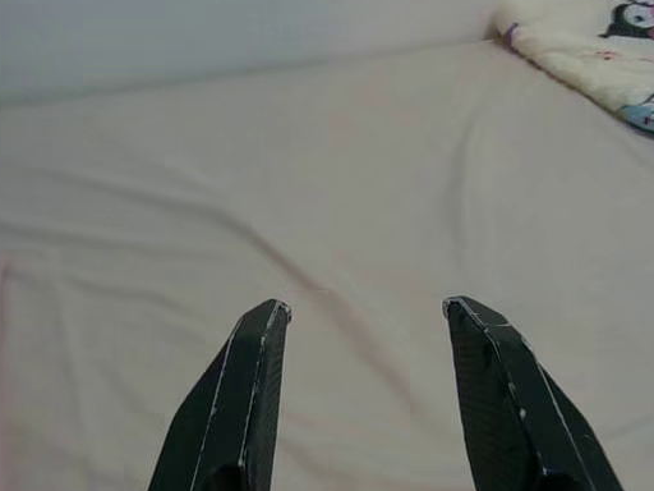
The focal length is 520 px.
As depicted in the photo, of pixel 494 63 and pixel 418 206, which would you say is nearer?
pixel 418 206

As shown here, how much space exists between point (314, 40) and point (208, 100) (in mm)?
227

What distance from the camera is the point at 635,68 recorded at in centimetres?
87.8

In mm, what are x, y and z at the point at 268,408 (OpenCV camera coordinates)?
(-9, 26, 85)

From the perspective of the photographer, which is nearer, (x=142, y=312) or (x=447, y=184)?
(x=142, y=312)

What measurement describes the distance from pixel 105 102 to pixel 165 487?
2.823ft

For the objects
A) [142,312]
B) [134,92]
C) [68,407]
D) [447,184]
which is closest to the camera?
[68,407]

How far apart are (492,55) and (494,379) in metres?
1.039

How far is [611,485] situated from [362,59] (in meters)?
0.960

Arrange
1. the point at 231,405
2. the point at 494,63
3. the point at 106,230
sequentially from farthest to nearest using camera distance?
1. the point at 494,63
2. the point at 106,230
3. the point at 231,405

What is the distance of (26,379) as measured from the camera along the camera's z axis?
18.66 inches

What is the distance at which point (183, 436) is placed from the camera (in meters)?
0.073

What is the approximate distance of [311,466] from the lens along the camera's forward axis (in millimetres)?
428

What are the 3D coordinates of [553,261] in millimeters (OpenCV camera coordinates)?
(265, 19, 606)

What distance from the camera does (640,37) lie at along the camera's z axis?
981 mm

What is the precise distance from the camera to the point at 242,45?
86.9 centimetres

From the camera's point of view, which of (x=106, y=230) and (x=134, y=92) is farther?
(x=134, y=92)

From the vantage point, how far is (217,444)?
7.1 centimetres

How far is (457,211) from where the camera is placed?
0.662 meters

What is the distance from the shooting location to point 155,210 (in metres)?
0.637

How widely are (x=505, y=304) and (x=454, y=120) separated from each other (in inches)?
14.61

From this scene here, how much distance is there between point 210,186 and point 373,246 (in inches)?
9.02

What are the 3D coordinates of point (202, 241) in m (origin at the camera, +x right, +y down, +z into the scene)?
(-0.144, -0.005, 0.603)
